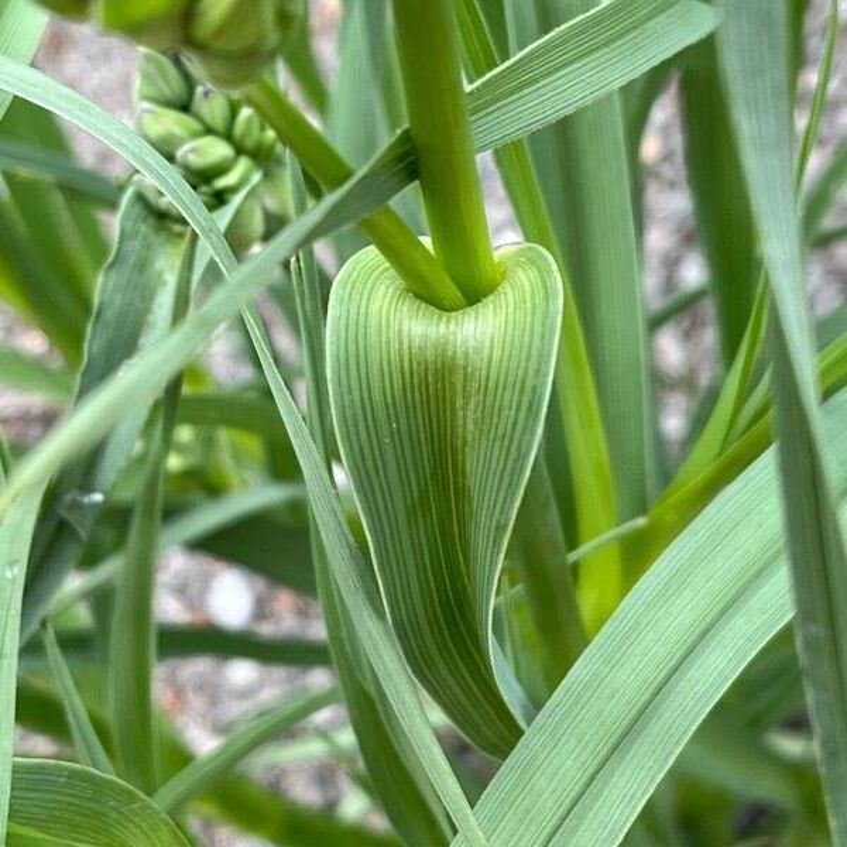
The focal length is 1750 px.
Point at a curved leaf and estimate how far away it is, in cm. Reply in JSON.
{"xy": [446, 458], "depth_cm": 22.8}
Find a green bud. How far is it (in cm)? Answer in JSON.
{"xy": [167, 127], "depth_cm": 28.2}
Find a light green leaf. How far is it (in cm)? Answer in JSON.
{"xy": [146, 551], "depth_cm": 29.0}
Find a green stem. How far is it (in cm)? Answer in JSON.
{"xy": [335, 177], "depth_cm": 22.0}
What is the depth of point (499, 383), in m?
0.222
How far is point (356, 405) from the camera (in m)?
0.221
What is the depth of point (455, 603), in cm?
23.5
